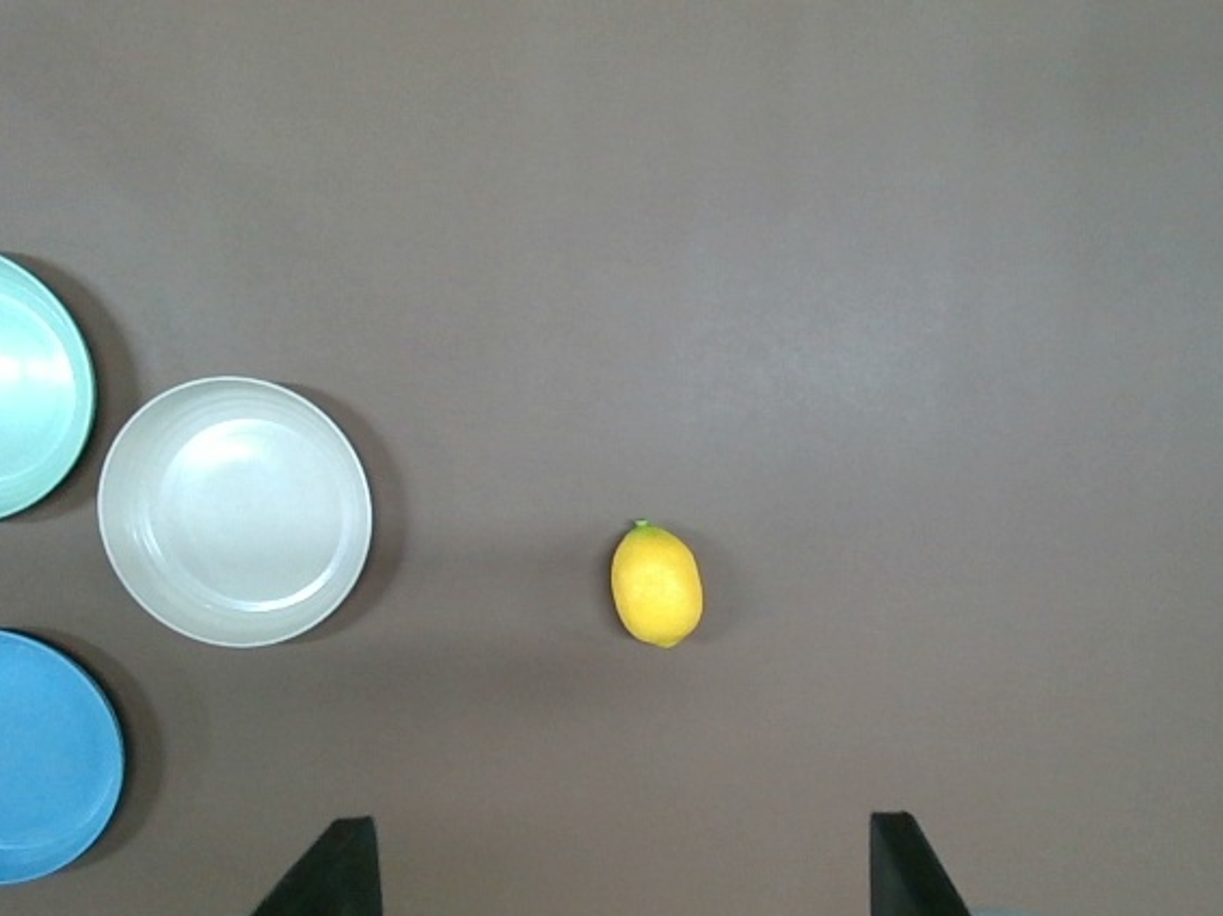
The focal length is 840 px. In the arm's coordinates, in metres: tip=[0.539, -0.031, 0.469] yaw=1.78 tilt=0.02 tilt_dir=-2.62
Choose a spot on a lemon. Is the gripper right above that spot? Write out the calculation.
Lemon: at (655, 584)
Where the gripper would land: (663, 548)
Gap right in the image ~ -0.006 m
Gap up in the image ~ -0.023 m
Image right, in the arm's axes = (cos(yaw), sin(yaw)) = (cos(1.78), sin(1.78)) = (-0.208, 0.978)
Image up, in the arm's axes = (-sin(yaw), cos(yaw)) = (-0.978, -0.208)
Move = gap right * image right + gap up * image up = -0.006 * (-0.208, 0.978) + (-0.023) * (-0.978, -0.208) = (0.024, -0.001) m
Goal = tip + move = (0.539, -0.031) + (0.024, -0.001) = (0.563, -0.032) m
Distance to move = sqrt(0.024**2 + (-0.001)**2) = 0.024 m
Lined up (within 0.02 m)? 0.024 >= 0.02, so no
